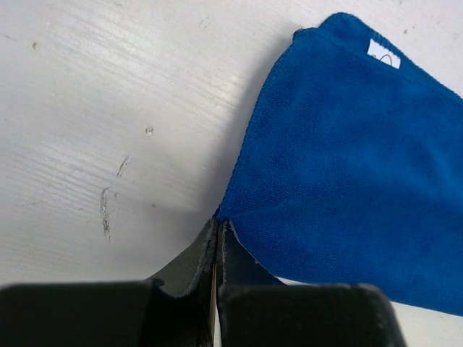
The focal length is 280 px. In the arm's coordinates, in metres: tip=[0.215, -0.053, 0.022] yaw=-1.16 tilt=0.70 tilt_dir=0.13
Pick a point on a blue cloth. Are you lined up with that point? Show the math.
Blue cloth: at (344, 193)
Going straight down, the gripper lands at: (216, 214)
Error right in the picture ≈ 0.076 m
Error up in the picture ≈ 0.011 m
Picture right, in the arm's axes = (cos(yaw), sin(yaw)) = (cos(-1.16), sin(-1.16)) = (0.399, -0.917)
Picture up, in the arm's axes = (-sin(yaw), cos(yaw)) = (0.917, 0.399)
Move = error right · picture right + error up · picture up = 0.076 · (0.399, -0.917) + 0.011 · (0.917, 0.399) = (0.040, -0.065) m
Target = tip + move = (0.215, -0.053) + (0.040, -0.065) = (0.255, -0.118) m
Distance to move = √(0.040² + (-0.065)²) = 0.076 m
Lined up (within 0.02 m)? 0.076 ≥ 0.02, so no
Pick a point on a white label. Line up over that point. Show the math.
White label: at (377, 50)
Going straight down, the gripper lands at: (216, 214)
Error right in the picture ≈ 0.096 m
Error up in the picture ≈ 0.095 m
Picture right, in the arm's axes = (cos(yaw), sin(yaw)) = (cos(-1.16), sin(-1.16)) = (0.399, -0.917)
Picture up, in the arm's axes = (-sin(yaw), cos(yaw)) = (0.917, 0.399)
Move = error right · picture right + error up · picture up = 0.096 · (0.399, -0.917) + 0.095 · (0.917, 0.399) = (0.125, -0.050) m
Target = tip + move = (0.215, -0.053) + (0.125, -0.050) = (0.340, -0.103) m
Distance to move = √(0.125² + (-0.050)²) = 0.135 m
Lined up already (within 0.02 m)? 0.135 ≥ 0.02, so no
